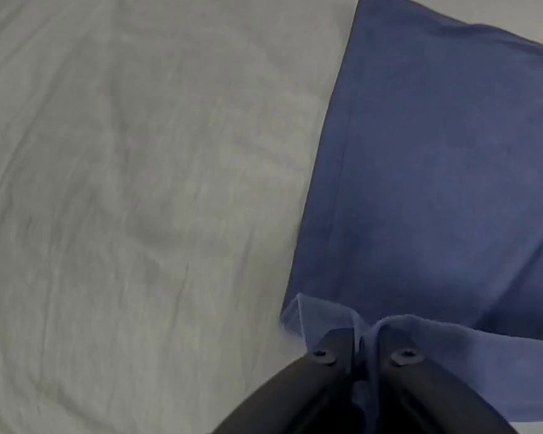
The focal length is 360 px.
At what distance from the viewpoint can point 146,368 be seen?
7.63 inches

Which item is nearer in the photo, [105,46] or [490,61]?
[490,61]

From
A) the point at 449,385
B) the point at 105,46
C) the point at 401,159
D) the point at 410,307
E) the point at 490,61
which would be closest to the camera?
the point at 449,385

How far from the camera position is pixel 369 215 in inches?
9.04

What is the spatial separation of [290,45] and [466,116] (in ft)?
0.600

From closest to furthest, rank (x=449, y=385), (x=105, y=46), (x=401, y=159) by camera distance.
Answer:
(x=449, y=385)
(x=401, y=159)
(x=105, y=46)

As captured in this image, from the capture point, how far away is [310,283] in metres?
0.210

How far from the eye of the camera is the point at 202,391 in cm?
18.6

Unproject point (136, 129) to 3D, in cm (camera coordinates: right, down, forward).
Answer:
(-11.5, -6.9, 28.4)

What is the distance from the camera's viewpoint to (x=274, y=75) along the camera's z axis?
1.000 ft

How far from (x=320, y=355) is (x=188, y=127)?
0.751ft

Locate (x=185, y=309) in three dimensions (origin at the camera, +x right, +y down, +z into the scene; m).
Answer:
(-0.053, 0.055, 0.209)

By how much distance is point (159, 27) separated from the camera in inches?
14.15

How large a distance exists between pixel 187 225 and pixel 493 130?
0.257 metres

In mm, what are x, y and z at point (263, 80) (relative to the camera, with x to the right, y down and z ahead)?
(-11, -119, 302)

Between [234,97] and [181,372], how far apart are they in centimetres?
21.4

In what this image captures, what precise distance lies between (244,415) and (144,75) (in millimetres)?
324

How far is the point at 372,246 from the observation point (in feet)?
0.717

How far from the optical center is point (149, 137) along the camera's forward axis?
0.278 meters

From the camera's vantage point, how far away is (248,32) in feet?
1.118

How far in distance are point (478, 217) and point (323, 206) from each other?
111mm

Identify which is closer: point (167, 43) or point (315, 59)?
point (315, 59)
